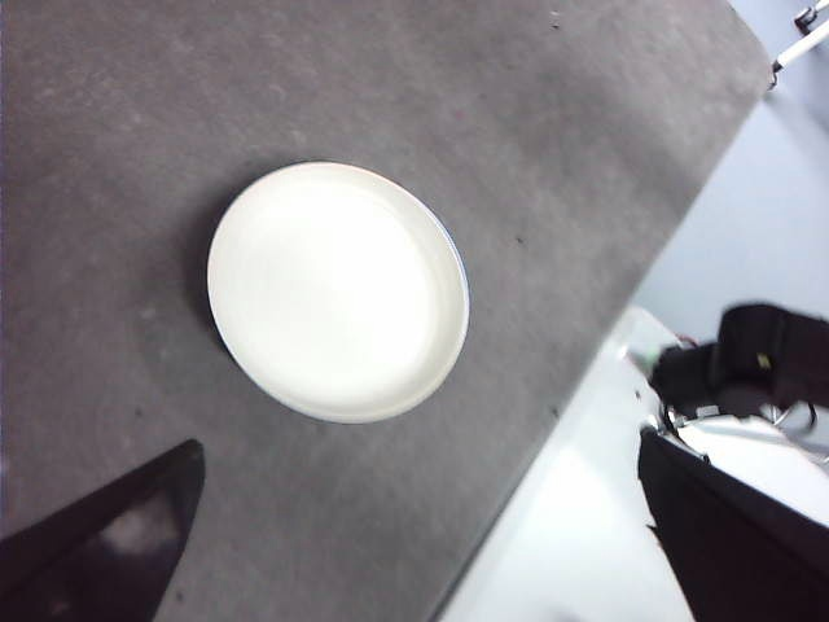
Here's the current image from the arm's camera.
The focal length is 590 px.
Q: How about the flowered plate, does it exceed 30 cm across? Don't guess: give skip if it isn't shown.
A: skip
Q: How broad is the white plate? Reply in plain English. Don't guess: give skip if it isn't shown.
A: I'd put it at 20.7 cm.
